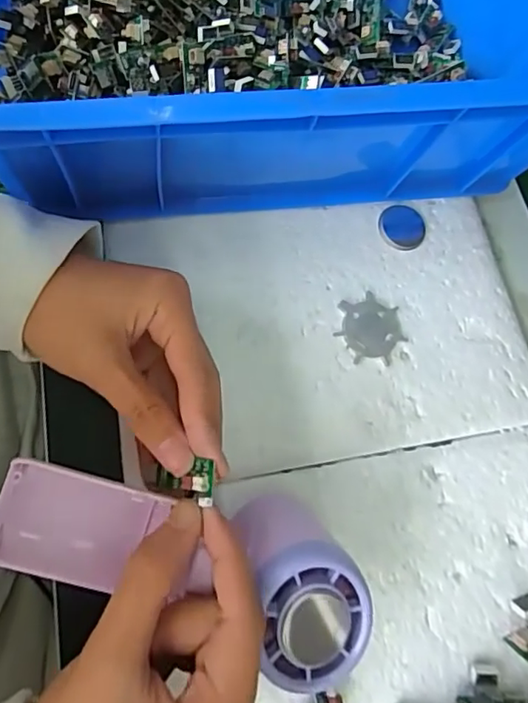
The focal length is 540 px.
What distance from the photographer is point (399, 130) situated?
25.9cm

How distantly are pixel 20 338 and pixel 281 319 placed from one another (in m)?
0.152

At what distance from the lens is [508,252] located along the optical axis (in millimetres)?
381

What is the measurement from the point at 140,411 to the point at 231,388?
79 millimetres

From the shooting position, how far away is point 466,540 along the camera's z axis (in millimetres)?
351

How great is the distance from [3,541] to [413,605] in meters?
0.209

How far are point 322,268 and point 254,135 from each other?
120 mm

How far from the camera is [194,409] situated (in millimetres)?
268

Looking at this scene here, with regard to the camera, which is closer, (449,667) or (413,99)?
(413,99)

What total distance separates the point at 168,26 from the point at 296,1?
103mm

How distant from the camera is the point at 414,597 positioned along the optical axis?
34.3 centimetres

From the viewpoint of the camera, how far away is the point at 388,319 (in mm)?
349

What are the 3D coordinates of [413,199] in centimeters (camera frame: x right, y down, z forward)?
(9.9, -10.7, 35.5)

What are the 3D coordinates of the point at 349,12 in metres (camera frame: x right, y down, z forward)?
(0.063, -0.243, 0.335)

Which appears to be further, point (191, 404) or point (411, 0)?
point (411, 0)

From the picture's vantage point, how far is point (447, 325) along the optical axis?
1.172 ft

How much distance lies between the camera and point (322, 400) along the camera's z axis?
0.342 metres

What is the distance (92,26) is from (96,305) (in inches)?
5.63

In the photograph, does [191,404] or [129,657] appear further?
[191,404]

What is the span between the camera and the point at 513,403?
1.180ft

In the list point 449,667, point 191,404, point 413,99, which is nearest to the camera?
point 413,99

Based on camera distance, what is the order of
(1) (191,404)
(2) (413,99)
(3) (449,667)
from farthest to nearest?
(3) (449,667)
(1) (191,404)
(2) (413,99)

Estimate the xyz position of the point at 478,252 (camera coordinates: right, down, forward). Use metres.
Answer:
(0.138, -0.073, 0.364)
